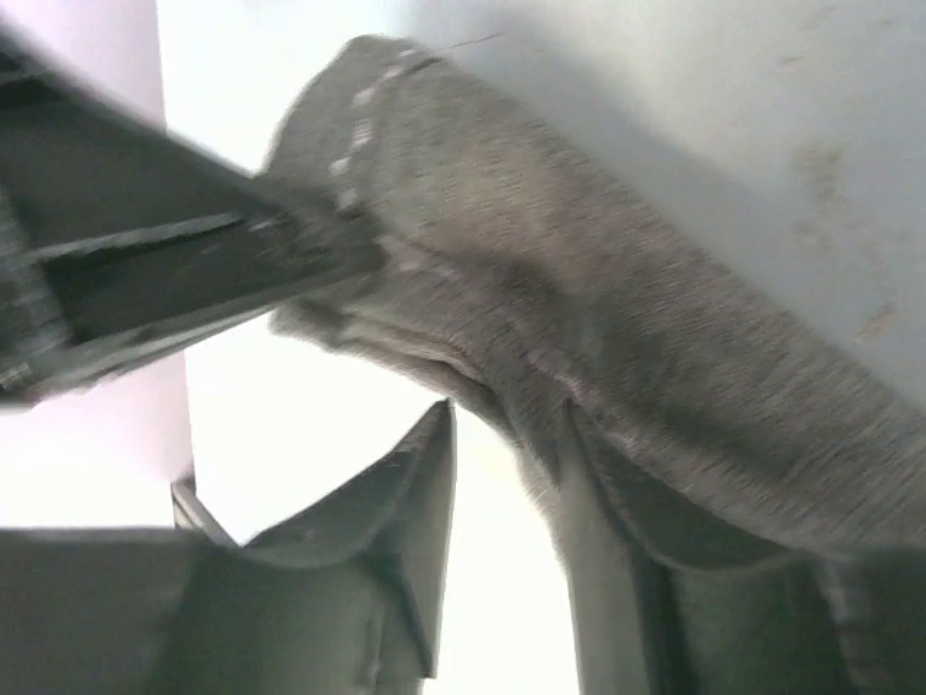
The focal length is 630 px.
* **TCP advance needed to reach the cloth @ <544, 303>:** 3cm
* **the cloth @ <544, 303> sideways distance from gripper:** 1cm right
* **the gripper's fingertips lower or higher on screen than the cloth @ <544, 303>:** lower
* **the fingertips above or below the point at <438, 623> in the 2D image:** above
